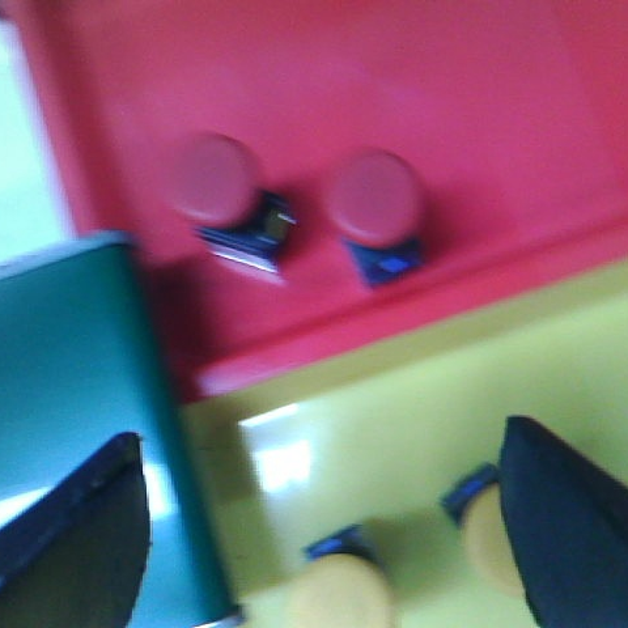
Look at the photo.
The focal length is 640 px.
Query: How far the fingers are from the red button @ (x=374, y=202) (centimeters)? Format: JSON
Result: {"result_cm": 14.8}
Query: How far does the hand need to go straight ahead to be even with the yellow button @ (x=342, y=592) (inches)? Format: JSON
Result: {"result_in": 3.1}
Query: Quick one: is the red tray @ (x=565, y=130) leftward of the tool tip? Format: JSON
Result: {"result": false}
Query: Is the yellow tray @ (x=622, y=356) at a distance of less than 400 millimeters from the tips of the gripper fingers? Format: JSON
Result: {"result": true}
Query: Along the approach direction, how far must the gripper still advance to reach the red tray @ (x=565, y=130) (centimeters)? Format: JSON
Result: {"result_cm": 23.5}
